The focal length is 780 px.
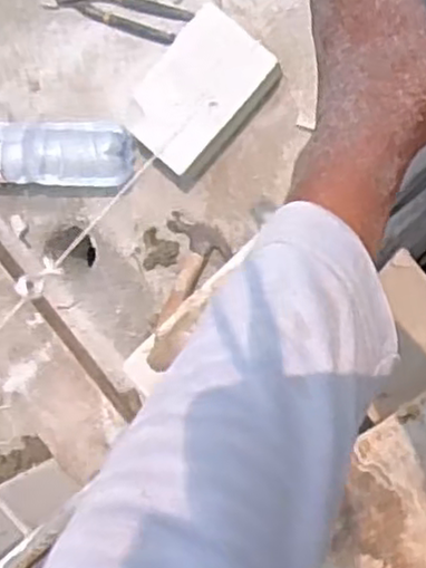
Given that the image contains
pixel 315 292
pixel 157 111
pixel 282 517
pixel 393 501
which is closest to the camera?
pixel 282 517

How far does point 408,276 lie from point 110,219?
1.551 feet

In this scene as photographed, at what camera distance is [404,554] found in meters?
0.868

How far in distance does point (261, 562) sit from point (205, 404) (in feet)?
0.194

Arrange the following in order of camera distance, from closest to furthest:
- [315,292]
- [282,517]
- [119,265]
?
1. [282,517]
2. [315,292]
3. [119,265]

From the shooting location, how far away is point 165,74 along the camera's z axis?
107.8 centimetres

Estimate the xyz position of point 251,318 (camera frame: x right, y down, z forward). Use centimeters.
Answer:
(1.5, 1.3, 29.5)

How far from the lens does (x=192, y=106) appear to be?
1.059m

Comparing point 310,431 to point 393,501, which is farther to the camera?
point 393,501

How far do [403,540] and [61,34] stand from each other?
85.3 centimetres

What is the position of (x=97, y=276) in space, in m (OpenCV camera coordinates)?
(-0.172, -0.011, 1.183)

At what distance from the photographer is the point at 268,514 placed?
26.0 centimetres

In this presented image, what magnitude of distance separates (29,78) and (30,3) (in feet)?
0.355

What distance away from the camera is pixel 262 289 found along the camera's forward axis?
30.2cm

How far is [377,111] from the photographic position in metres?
0.327

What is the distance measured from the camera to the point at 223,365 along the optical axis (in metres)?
0.288

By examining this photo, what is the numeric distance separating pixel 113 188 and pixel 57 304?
193mm

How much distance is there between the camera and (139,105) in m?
1.085

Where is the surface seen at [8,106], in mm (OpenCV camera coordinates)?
(-305, -263, 1201)

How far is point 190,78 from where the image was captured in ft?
3.500

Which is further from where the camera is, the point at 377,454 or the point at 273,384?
the point at 377,454

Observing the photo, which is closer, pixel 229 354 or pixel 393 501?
pixel 229 354

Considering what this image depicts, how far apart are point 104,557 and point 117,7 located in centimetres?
102.6
